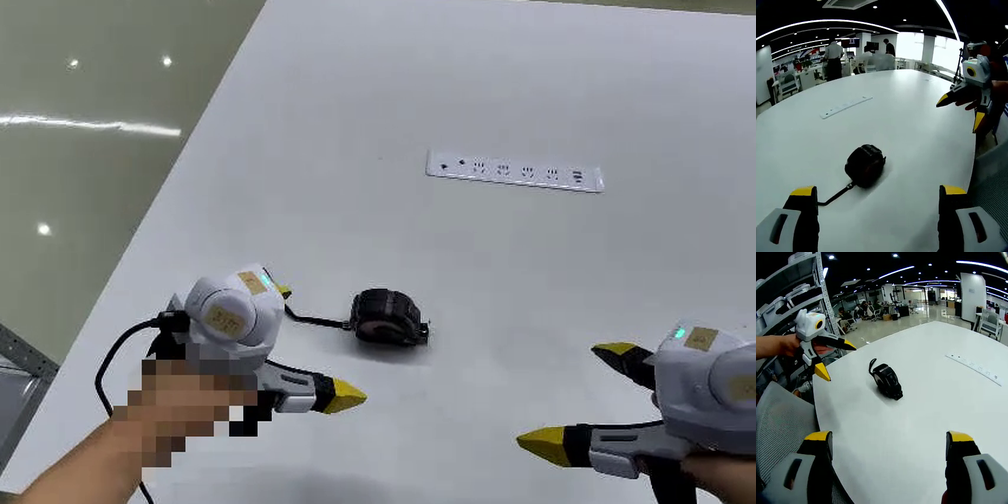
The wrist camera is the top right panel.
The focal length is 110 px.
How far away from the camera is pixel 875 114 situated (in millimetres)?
459

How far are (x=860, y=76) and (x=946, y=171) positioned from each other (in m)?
1.048

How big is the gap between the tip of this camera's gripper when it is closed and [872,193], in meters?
0.132

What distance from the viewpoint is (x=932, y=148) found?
12.77 inches

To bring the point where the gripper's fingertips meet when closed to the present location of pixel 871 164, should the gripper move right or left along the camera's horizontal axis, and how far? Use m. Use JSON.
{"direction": "left", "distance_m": 0.023}

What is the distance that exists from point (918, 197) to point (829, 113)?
1.509 ft

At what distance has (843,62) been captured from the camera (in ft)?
10.153

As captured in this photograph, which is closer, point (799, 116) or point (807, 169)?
point (807, 169)

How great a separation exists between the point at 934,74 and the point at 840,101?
10.716ft

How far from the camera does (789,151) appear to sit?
0.272 meters

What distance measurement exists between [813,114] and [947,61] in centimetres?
574.6

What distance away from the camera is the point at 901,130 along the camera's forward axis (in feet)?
1.281

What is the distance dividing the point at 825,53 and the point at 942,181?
10.859ft

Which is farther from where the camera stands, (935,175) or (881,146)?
(881,146)

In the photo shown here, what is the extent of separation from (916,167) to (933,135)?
0.535ft

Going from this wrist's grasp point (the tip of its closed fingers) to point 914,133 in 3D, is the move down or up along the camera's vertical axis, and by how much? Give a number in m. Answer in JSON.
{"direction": "up", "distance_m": 0.041}

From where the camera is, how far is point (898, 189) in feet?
0.725

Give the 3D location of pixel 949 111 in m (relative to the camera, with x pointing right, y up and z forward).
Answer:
(0.380, 0.088, 0.550)

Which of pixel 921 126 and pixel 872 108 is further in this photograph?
pixel 872 108

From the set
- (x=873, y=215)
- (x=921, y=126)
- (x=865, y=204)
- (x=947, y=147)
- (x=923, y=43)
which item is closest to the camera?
(x=873, y=215)

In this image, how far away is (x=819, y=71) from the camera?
8.811 ft

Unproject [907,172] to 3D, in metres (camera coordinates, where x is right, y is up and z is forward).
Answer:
(0.066, -0.116, 0.258)

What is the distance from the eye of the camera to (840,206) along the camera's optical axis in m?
0.180

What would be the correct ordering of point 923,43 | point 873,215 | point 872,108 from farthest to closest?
point 923,43, point 872,108, point 873,215

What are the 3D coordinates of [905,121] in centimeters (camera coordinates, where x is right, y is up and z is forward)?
(9.1, 1.6, 43.1)

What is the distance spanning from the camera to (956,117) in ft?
1.670

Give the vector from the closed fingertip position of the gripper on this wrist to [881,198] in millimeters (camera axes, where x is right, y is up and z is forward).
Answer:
(-5, -89, 92)
